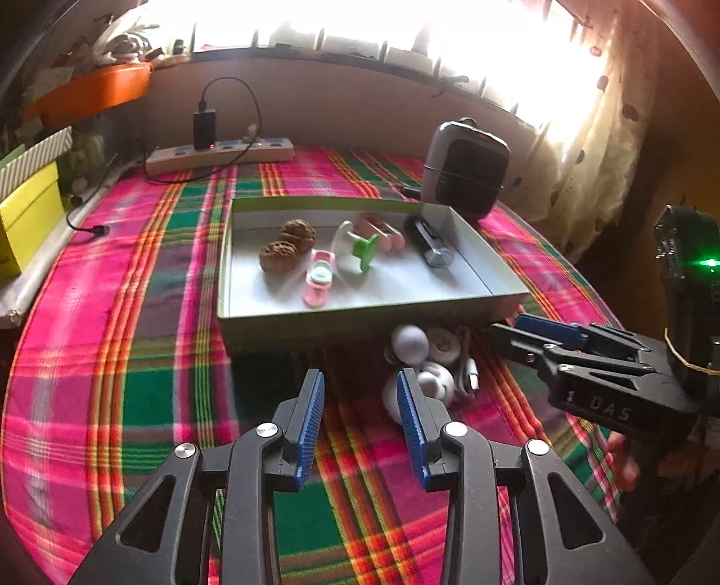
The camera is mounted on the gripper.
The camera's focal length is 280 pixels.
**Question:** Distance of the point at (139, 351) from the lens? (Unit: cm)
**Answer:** Looks like 13.8 cm.

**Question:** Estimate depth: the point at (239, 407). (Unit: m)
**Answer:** I'd say 0.135 m.

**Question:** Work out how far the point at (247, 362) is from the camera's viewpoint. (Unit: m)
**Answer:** Close to 0.155 m.

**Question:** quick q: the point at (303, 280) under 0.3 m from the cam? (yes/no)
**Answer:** Yes

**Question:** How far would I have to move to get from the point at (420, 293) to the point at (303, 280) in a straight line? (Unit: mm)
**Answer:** It's about 97 mm.

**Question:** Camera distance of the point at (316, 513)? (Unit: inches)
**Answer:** The camera is 4.2 in from the point at (316, 513).

